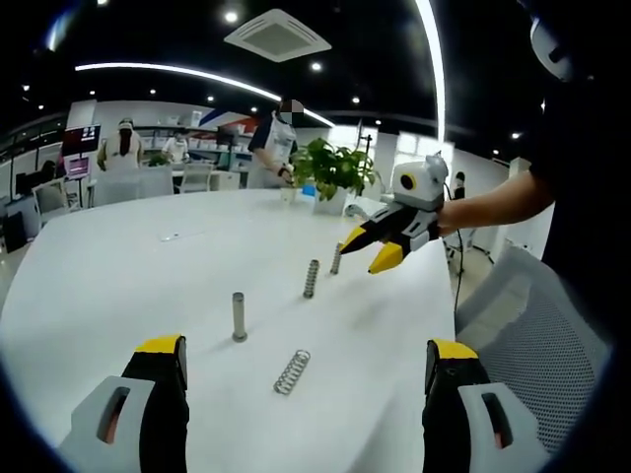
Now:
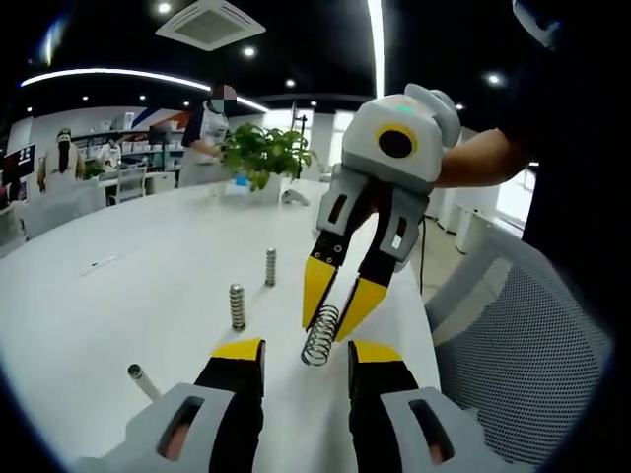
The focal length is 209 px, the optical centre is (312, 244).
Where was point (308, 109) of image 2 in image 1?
[372, 128]
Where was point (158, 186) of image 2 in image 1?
[222, 184]
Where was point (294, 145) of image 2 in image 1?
[360, 163]
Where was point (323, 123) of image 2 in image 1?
[387, 143]
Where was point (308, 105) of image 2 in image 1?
[372, 124]
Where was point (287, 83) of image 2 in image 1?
[353, 100]
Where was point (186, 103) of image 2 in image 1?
[254, 110]
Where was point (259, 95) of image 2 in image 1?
[325, 109]
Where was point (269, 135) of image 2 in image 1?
[339, 152]
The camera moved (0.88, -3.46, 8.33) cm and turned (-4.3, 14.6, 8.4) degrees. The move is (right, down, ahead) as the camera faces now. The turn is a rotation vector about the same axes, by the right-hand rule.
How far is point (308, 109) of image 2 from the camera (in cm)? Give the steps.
Match in image 1: (372, 128)
Lens distortion: too large to triangulate
Estimated depth ≈ 444.6 cm
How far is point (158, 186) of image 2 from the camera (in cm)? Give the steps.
Match in image 1: (222, 184)
Lens distortion: too large to triangulate
Estimated depth ≈ 225.4 cm
